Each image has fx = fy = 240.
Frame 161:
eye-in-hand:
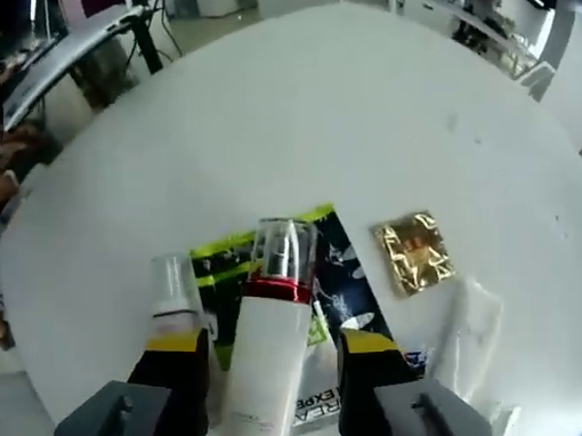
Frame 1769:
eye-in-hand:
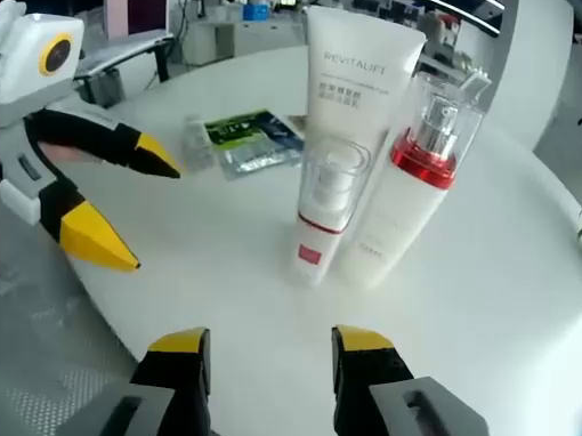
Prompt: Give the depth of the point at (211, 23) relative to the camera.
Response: Around 242.2cm.

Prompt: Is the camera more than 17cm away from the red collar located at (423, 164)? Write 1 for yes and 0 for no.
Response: 0

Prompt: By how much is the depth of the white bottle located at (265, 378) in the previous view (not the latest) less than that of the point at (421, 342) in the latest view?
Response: 6.1cm.

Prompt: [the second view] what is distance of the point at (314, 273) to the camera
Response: Around 17.0cm.

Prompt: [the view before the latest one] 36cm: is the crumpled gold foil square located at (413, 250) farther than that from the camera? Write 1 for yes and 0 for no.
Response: 0

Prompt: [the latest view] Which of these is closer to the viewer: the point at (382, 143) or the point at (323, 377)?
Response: The point at (382, 143).

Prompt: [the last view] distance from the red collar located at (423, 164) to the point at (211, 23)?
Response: Around 371.5cm.

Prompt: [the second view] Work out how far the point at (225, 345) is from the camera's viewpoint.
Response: Around 15.8cm.

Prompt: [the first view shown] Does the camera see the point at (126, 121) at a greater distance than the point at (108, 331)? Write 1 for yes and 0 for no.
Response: 1

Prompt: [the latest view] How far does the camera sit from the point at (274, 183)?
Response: Around 27.6cm.

